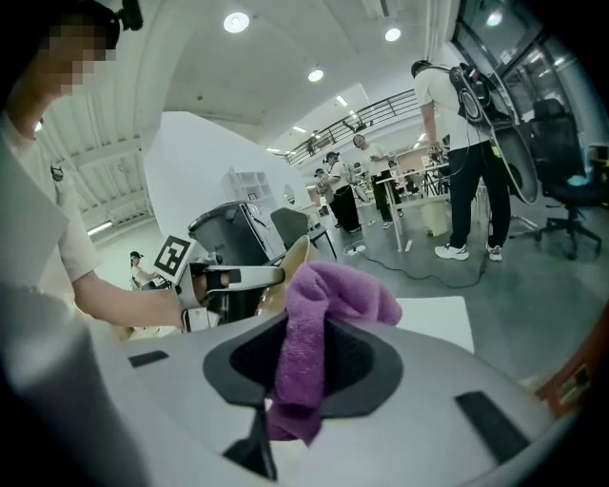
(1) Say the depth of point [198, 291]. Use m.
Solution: ~0.16m
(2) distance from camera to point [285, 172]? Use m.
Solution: ~3.57m
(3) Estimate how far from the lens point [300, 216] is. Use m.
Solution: ~1.28m
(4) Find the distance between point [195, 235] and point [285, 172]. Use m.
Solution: ~2.99m
